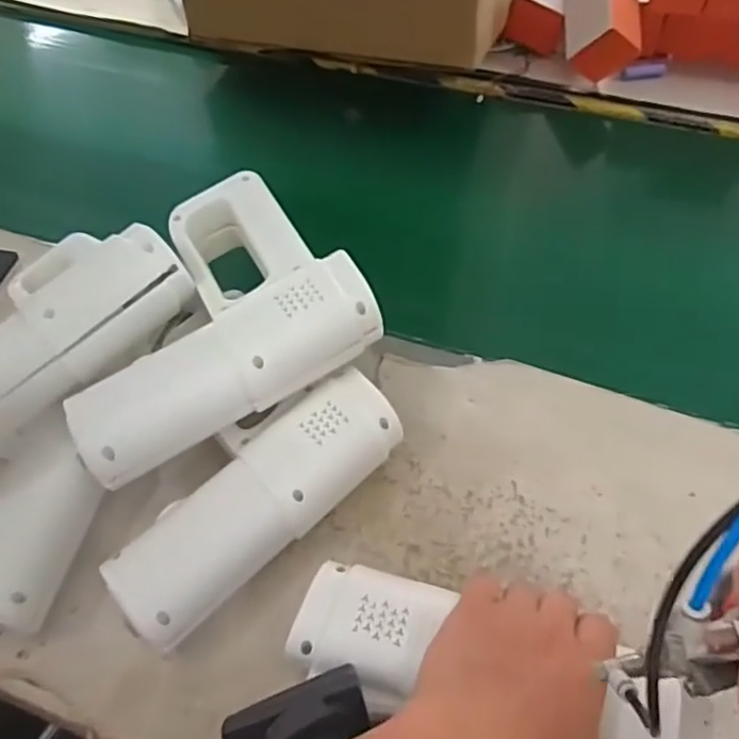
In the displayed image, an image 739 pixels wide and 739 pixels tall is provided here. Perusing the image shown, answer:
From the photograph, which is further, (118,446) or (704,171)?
(704,171)

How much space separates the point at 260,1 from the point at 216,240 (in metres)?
0.392

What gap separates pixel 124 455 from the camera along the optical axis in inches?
16.09

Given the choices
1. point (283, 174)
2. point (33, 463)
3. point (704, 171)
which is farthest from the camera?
point (704, 171)

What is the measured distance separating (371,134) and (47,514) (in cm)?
58.8

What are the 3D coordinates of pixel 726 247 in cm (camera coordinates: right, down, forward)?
(51.1, -17.4, 94.4)

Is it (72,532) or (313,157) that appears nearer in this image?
(72,532)

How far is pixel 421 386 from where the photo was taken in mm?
533

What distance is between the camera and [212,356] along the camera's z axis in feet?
1.375

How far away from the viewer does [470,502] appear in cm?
47.3

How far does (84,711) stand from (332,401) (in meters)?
0.244

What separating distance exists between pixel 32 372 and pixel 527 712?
34.7 cm

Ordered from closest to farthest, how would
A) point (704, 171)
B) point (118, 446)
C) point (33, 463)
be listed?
1. point (118, 446)
2. point (33, 463)
3. point (704, 171)

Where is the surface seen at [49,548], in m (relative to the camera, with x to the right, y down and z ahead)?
(-0.213, 0.119, 0.440)

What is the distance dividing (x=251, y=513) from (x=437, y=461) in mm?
149

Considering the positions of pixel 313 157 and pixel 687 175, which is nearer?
pixel 313 157

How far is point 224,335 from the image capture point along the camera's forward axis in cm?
43.0

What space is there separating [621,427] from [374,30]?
1.734 feet

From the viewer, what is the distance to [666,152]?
890mm

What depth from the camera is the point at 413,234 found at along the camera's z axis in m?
0.845

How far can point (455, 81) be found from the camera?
2.705 ft

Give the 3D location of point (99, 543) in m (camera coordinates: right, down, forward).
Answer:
(-0.189, 0.122, 0.462)

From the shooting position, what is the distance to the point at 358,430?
44.6 cm
